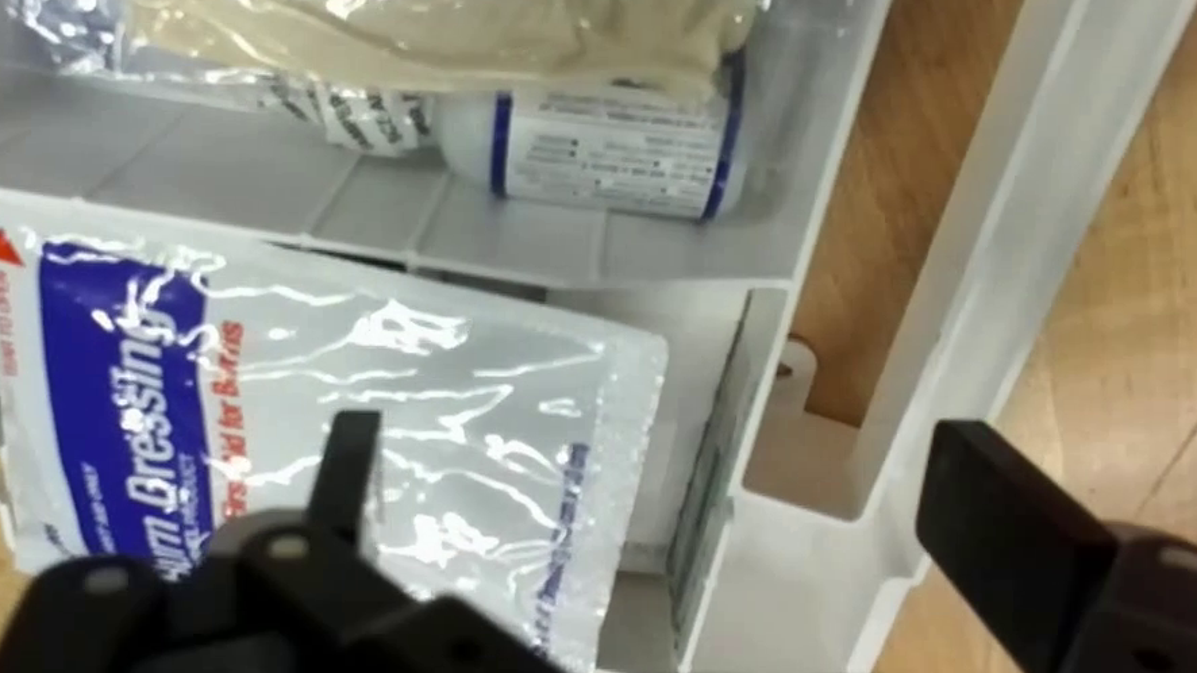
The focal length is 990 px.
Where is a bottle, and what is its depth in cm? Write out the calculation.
Position in the image: (620, 147)
Opposite edges: (452, 174), (755, 133)
Span in pixels = √((755 - 452)² + (174 - 133)²) = 306 px
True span ≈ 5.3 cm
Distance = focal length × true span / span in pixels = 990 × 5.3 / 306 = 17.1 cm
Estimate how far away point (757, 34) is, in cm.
16.3
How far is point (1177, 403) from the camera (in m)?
0.217
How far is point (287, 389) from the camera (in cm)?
19.3
